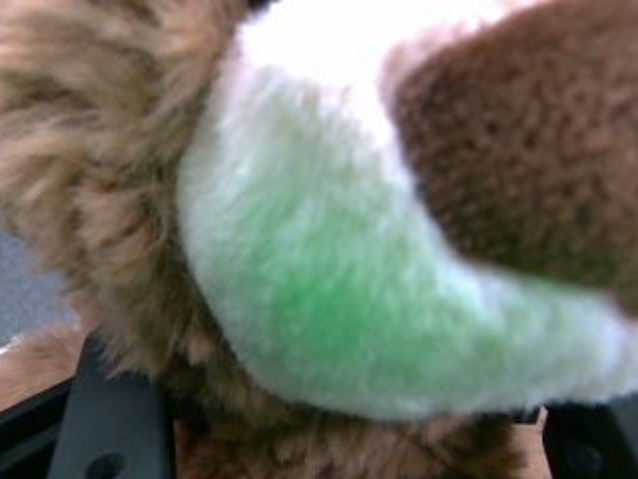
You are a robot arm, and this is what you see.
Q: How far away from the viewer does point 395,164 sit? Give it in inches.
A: 1.8 inches.
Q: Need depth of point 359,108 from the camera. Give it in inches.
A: 1.8 inches.
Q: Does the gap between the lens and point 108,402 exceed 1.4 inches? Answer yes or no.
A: Yes.
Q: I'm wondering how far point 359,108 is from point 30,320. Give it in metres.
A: 1.231 metres.
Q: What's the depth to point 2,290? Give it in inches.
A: 41.9 inches.
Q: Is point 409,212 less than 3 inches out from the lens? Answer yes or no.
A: Yes.
